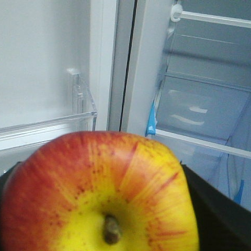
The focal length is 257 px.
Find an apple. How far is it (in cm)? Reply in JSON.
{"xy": [98, 194], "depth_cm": 8.2}
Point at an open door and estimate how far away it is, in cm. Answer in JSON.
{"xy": [15, 68], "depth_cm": 31.2}
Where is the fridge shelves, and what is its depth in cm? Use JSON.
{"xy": [207, 143], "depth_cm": 64.4}
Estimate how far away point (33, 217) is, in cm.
7.8
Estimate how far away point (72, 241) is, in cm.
7.7
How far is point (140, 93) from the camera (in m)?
0.472
